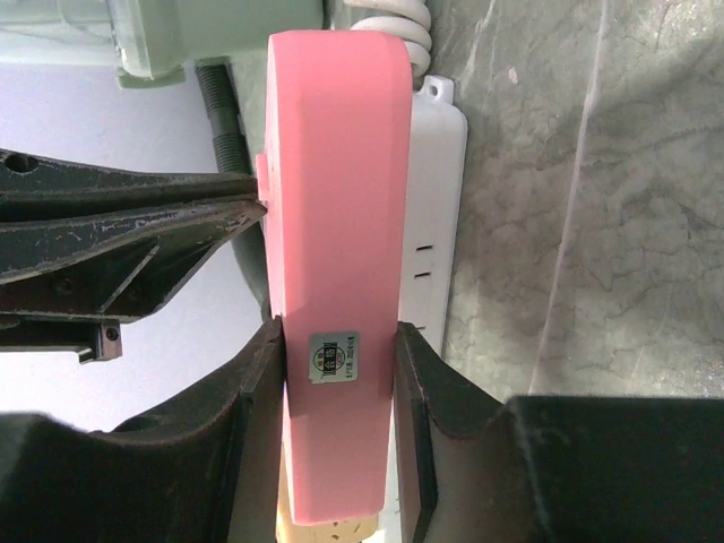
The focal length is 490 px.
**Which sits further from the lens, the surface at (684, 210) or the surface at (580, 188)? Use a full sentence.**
Given the surface at (580, 188) and the surface at (684, 210), the farther one from the lens is the surface at (580, 188).

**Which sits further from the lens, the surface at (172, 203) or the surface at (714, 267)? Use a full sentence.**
Given the surface at (714, 267) and the surface at (172, 203), the farther one from the lens is the surface at (172, 203).

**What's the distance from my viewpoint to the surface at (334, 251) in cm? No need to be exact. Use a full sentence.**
The z-distance from the camera to the surface at (334, 251) is 12 centimetres.

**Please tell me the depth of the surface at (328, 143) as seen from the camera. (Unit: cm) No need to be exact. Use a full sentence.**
The camera sees the surface at (328, 143) at a depth of 11 centimetres.

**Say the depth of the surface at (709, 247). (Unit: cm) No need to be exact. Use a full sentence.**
Relative to the camera, the surface at (709, 247) sits at a depth of 11 centimetres.

